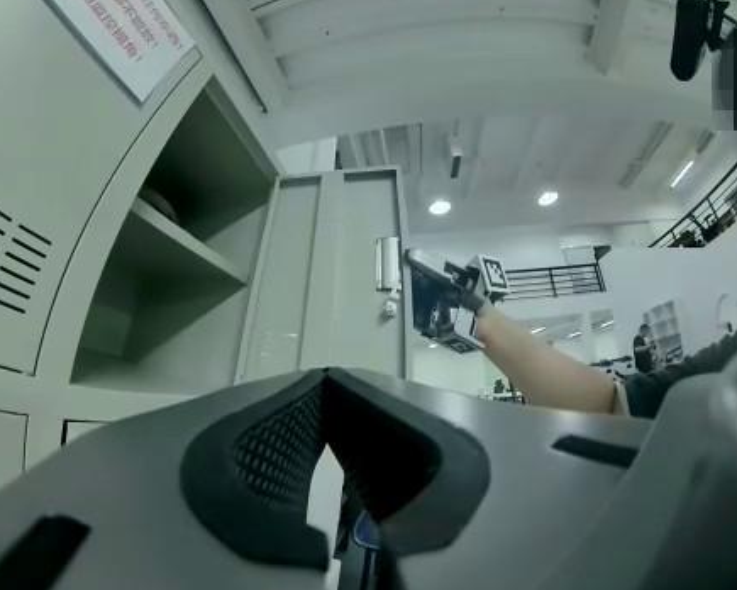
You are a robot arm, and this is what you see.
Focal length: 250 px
- what is distance of point (520, 175) to the camera
In m, please. Leave out the unit.
= 5.34
- I'm trying to figure out how much farther back point (463, 372) is than point (260, 53). Any idea, in m? Leave out the unit.
= 6.12
- From point (260, 53), how far is point (280, 85), in m? Leave out the unit.
= 0.24
